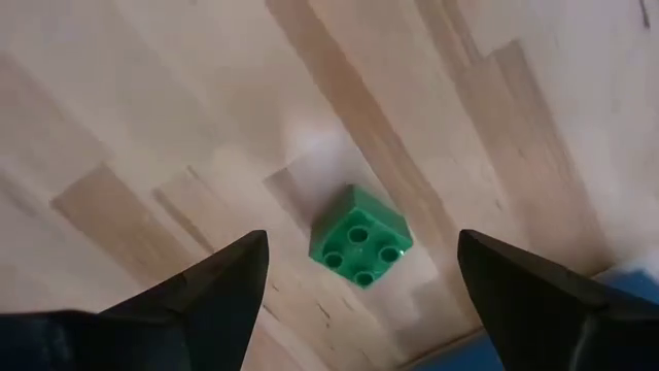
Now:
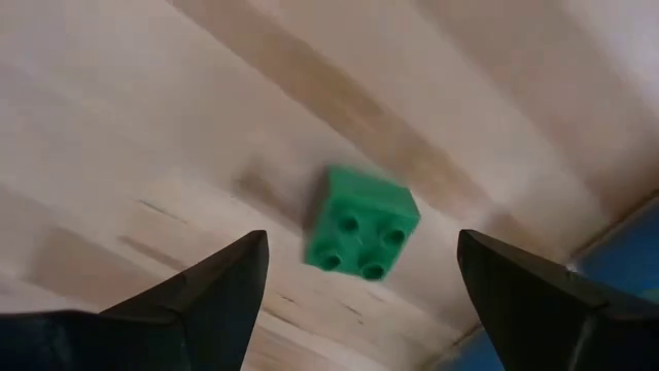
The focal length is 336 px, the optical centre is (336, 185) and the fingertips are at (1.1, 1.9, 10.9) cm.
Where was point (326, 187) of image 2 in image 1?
[349, 200]
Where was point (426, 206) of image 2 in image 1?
[414, 238]
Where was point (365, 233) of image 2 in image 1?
[367, 245]
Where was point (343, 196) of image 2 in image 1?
[358, 211]
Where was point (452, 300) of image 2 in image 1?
[412, 322]
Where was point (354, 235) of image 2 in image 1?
[358, 245]
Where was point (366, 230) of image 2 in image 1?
[368, 243]
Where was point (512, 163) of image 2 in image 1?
[487, 222]
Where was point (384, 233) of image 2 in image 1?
[383, 249]
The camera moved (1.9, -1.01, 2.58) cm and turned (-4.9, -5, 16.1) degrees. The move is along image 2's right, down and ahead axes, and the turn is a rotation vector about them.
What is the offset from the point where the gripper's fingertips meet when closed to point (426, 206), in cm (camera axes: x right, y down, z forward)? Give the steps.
In image 1: (414, 238)
Lens distortion: small
With the camera's turn undone = (414, 238) rotated by (4.9, 5, -16.1) degrees = (453, 182)
Parallax in x = 453 - 426 = 27 px
Pixels from centre = 453 - 336 = 117 px
Depth = (focal length × move right - pixels from centre × move ahead) / parallax = (336 × 1.9 - 117 × 2.58) / 27 = (638.4 - 301.86) / 27 = 336.54 / 27 = 12.5 cm
Right of the camera = (x - centre x) × depth / focal length = (426 - 336) × 12.5 / 336 = 3.3 cm
Down from the camera = (y - centre y) × depth / focal length = (206 - 185) × 12.5 / 336 = 0.8 cm
Offset = (right, down, depth) - fingertips = (3.3, 0.8, 12.5) - (1.1, 1.9, 10.9) = (2.2, -1.1, 1.6) cm
Between the fingers? no
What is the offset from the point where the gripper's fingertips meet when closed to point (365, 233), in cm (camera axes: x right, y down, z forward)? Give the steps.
In image 1: (367, 245)
Lens distortion: small
With the camera's turn undone = (367, 245) rotated by (4.9, 5, -16.1) degrees = (408, 202)
Parallax in x = 408 - 365 = 43 px
Pixels from centre = 408 - 336 = 72 px
Depth = (focal length × move right - pixels from centre × move ahead) / parallax = (336 × 1.9 - 72 × 2.58) / 43 = (638.4 - 185.76) / 43 = 452.64 / 43 = 10.5 cm
Right of the camera = (x - centre x) × depth / focal length = (365 - 336) × 10.5 / 336 = 0.9 cm
Down from the camera = (y - centre y) × depth / focal length = (233 - 185) × 10.5 / 336 = 1.5 cm
Offset = (right, down, depth) - fingertips = (0.9, 1.5, 10.5) - (1.1, 1.9, 10.9) = (-0.2, -0.4, -0.4) cm
Between the fingers? yes
